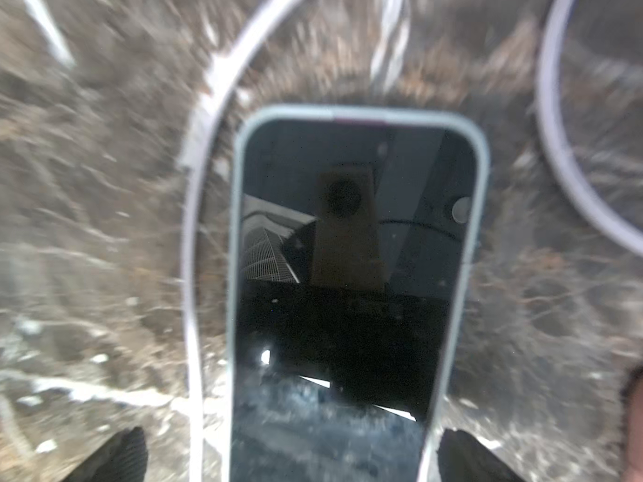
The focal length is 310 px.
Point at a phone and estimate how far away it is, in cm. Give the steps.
Position in the image: (359, 185)
Endpoints: (228, 315), (457, 328)
Apparent size = sqrt((457 - 228)^2 + (328 - 315)^2) = 229 px
Physical size: about 8.3 cm
Distance = focal length * physical size / apparent size = 310 * 8.3 / 229 = 11.2 cm
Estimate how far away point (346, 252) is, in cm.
10.8
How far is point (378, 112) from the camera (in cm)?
10.0
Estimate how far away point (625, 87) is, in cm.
8.9
